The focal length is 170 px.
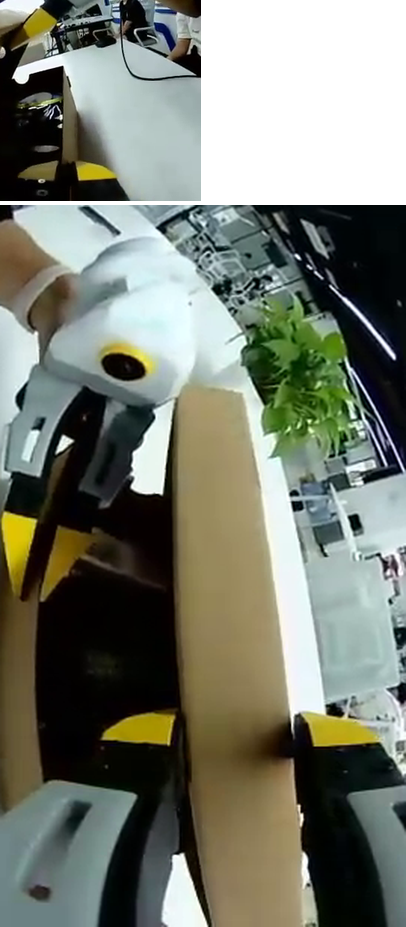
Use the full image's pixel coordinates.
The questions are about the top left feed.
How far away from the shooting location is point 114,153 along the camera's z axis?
21.1cm

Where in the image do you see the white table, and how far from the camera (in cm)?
(169, 134), 21.8 cm

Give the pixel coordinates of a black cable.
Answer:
[150, 79]

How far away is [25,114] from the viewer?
203mm

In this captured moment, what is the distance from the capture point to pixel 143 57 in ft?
1.609

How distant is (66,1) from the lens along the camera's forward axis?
12.9 cm

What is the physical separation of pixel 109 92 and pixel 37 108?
17.2 centimetres

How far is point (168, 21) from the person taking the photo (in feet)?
7.340

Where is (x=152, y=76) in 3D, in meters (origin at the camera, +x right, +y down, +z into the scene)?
(0.122, -0.053, 0.374)

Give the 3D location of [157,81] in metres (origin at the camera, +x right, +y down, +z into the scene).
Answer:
(0.126, -0.040, 0.352)

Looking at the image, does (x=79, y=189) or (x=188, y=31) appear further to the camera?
(x=188, y=31)

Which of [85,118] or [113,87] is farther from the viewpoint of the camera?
[113,87]

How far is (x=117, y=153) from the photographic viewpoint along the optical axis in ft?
0.685

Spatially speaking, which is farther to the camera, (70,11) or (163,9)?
(163,9)

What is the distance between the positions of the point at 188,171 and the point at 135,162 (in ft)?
0.224

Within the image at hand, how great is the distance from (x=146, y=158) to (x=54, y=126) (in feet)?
0.384

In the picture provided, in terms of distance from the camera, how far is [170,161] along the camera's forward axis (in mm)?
182

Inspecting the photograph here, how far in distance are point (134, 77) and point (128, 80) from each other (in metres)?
0.018

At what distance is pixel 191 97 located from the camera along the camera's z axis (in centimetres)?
27.8
